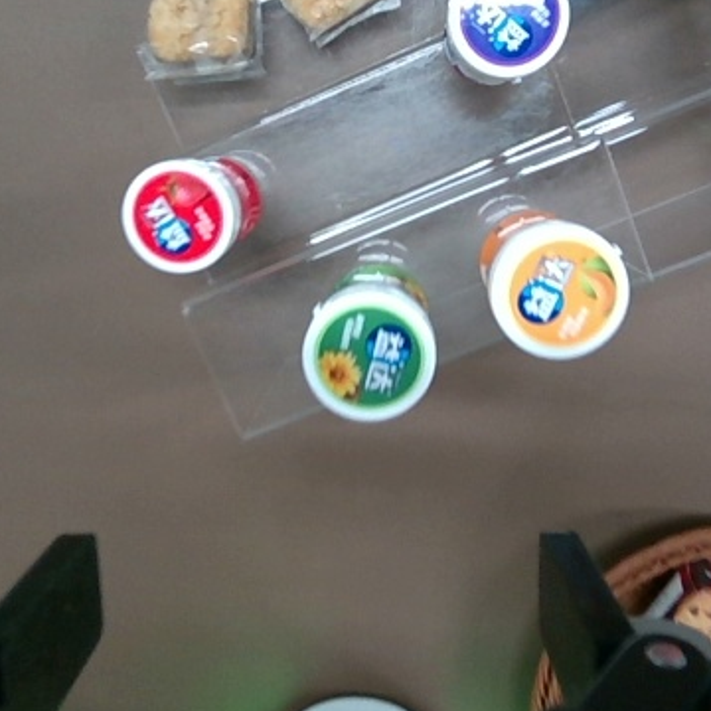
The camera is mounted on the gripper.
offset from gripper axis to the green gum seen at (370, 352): right: 0.7 cm, up: 0.4 cm
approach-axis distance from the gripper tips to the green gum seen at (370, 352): 15.7 cm
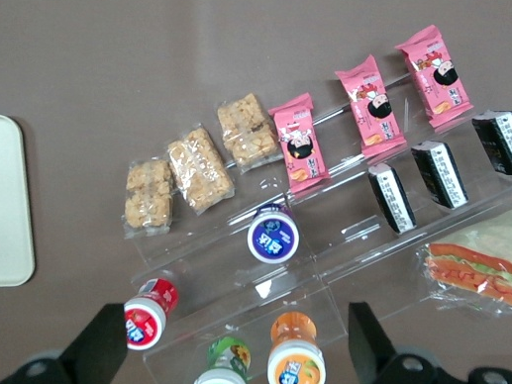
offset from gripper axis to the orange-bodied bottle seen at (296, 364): right: 3.9 cm, down: 14.9 cm
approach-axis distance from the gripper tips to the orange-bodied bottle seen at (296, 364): 18.4 cm
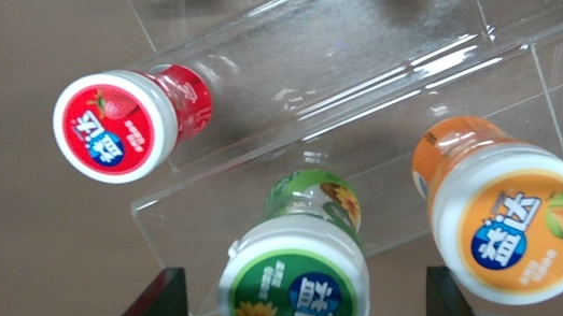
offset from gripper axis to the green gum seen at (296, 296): left: 0.4 cm, down: 0.3 cm
